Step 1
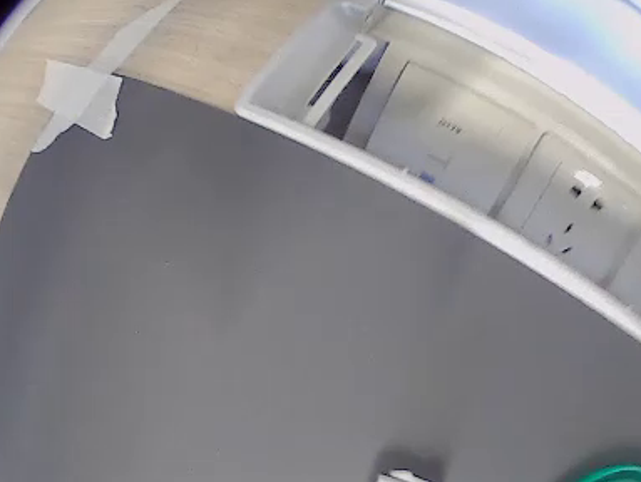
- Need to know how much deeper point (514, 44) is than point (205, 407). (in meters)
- 0.031 m.
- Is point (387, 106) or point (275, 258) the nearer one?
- Point (275, 258).
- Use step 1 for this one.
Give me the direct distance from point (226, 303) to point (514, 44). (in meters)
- 0.167 m.
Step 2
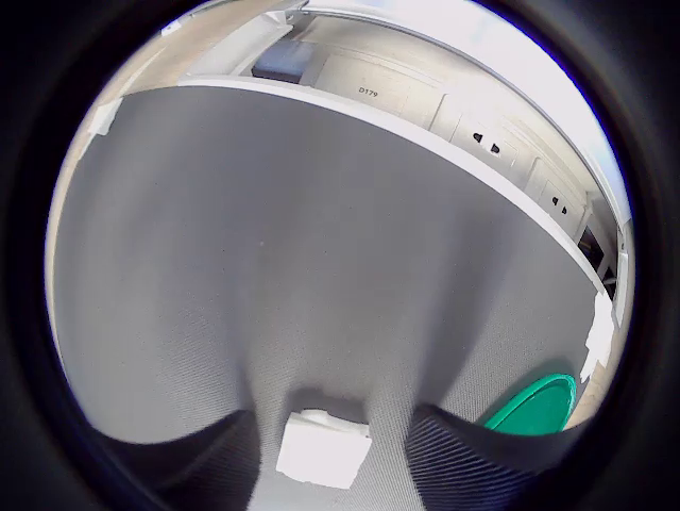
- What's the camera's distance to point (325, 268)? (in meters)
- 0.080 m.
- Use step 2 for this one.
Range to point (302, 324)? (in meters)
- 0.079 m.
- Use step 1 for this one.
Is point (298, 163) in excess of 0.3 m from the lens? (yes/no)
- No.
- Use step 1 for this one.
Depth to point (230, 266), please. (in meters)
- 0.160 m.
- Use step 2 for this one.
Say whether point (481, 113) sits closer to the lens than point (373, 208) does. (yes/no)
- No.
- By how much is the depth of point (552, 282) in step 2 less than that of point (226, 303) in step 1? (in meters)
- 0.076 m.
